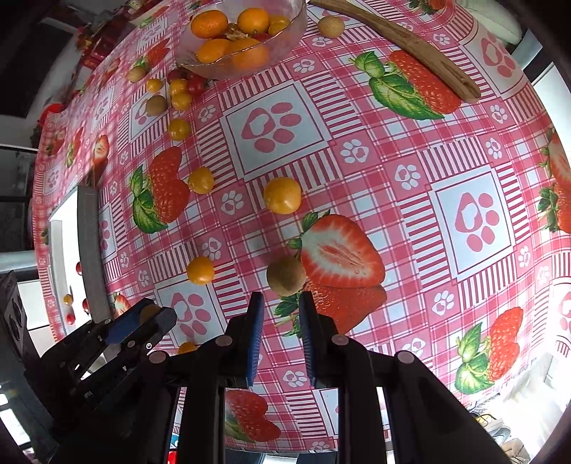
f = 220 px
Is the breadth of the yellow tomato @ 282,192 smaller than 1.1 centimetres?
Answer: No.
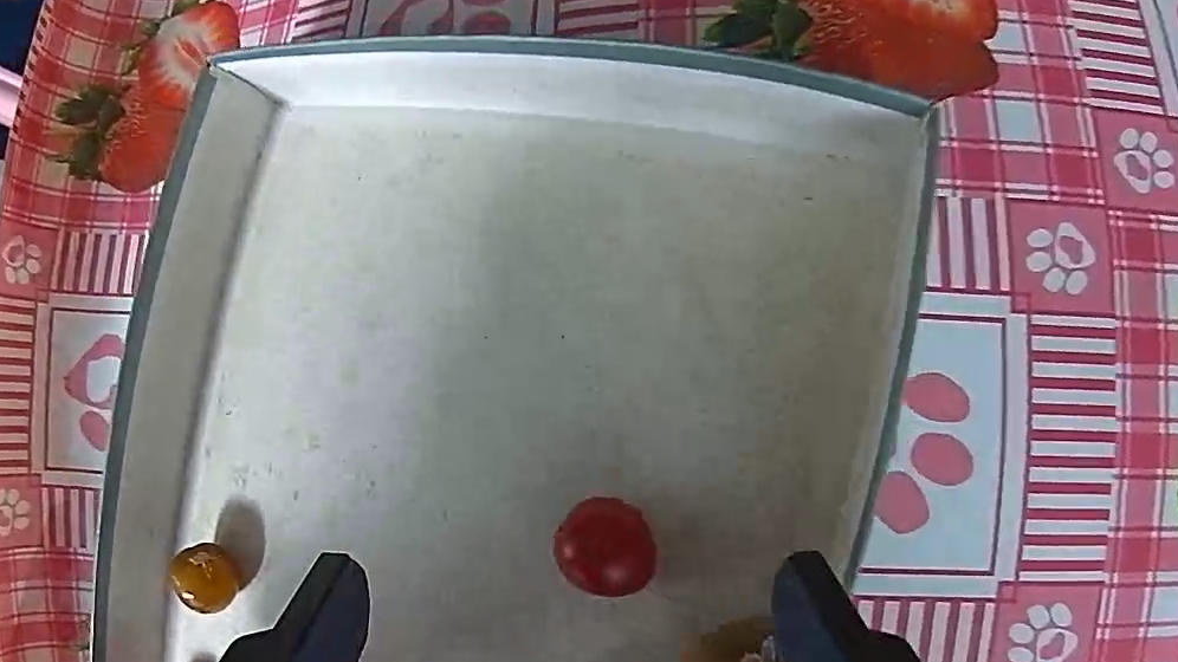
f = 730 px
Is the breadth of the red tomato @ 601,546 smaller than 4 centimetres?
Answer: Yes.
